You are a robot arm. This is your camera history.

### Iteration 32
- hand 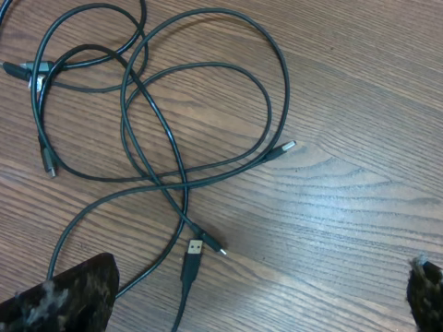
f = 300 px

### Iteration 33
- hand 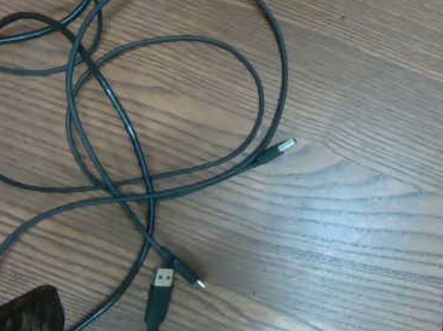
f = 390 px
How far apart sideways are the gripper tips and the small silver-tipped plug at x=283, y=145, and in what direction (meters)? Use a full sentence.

In the left-right direction, the small silver-tipped plug at x=283, y=145 is displaced from the claw by 0.020 meters right.

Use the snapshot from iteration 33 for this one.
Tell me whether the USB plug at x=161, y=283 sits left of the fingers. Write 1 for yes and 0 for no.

1

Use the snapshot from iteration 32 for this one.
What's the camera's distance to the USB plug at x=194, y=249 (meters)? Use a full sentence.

The range from the camera to the USB plug at x=194, y=249 is 0.268 meters.

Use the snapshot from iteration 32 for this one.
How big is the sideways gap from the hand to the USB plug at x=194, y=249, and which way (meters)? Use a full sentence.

Relative to the jaws, the side-to-side position of the USB plug at x=194, y=249 is 0.065 meters left.

